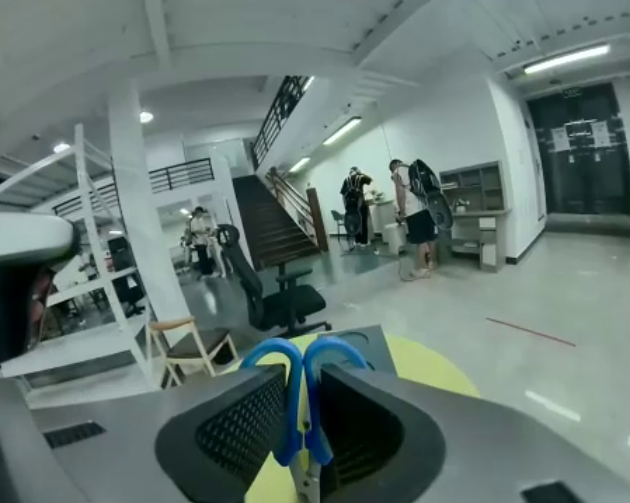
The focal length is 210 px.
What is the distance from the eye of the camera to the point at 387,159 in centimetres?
333.0

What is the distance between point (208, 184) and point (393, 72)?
5370 mm

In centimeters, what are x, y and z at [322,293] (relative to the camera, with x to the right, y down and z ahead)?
(7.0, 41.8, 206.4)

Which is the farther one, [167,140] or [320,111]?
[167,140]

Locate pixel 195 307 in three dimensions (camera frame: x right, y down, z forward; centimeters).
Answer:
(-153.8, 72.0, 244.6)

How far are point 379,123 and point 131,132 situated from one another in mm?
3469

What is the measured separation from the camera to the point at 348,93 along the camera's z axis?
252.4 cm

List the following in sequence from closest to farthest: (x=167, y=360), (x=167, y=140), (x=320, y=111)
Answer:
(x=167, y=360), (x=320, y=111), (x=167, y=140)

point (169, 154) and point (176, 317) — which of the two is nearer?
point (176, 317)

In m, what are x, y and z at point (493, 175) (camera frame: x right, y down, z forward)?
(2.074, -0.894, 1.987)

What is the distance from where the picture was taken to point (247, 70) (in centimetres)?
152.0

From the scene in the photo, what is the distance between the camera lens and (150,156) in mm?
4941

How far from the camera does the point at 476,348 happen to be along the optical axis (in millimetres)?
1100

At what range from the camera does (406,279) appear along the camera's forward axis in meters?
2.42

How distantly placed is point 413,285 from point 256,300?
173.1cm

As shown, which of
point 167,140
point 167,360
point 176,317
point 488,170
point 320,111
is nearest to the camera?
point 167,360

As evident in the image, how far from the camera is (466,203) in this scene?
236.7 centimetres

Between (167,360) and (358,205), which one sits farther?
(358,205)

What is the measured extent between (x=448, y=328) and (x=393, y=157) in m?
2.82

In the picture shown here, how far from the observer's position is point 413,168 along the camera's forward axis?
208.8 centimetres

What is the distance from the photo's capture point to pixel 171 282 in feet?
4.82

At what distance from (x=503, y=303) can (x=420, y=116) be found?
2.62 metres

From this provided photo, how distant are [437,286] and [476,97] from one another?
2.29m
